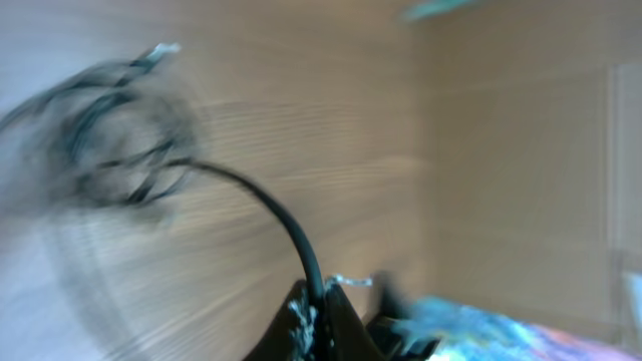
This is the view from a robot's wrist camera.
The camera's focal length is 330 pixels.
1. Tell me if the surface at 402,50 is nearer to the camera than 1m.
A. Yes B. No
A. Yes
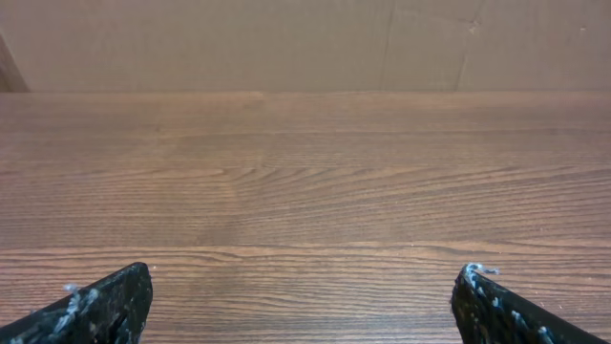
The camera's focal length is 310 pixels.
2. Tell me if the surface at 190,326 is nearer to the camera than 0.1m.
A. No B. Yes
A. No
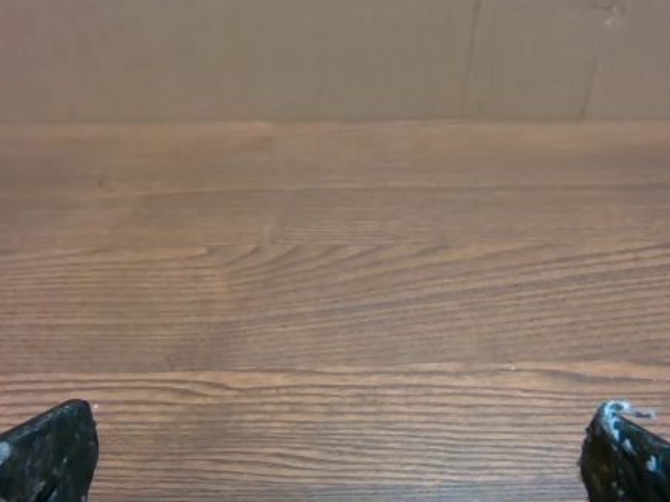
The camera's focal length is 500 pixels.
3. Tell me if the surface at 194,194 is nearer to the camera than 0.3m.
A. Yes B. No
B. No
